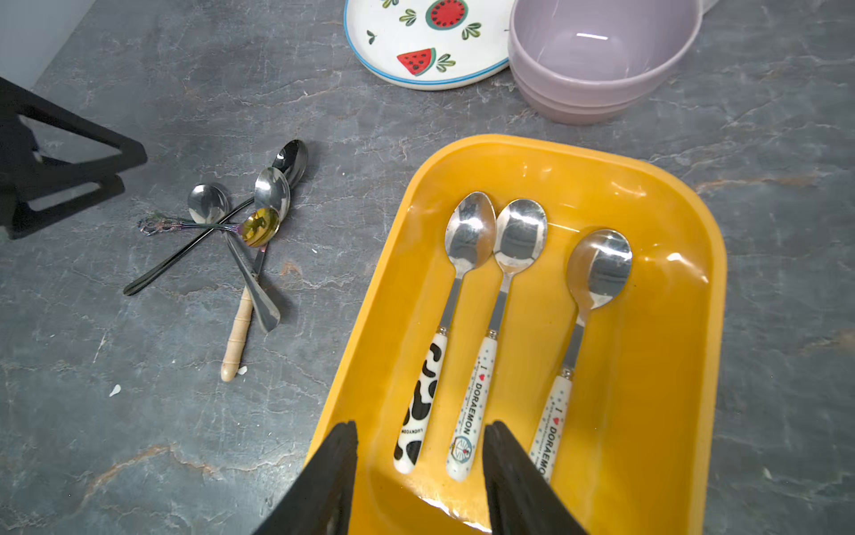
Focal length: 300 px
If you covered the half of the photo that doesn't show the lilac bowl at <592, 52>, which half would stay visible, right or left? Right.
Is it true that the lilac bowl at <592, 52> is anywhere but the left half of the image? Yes.
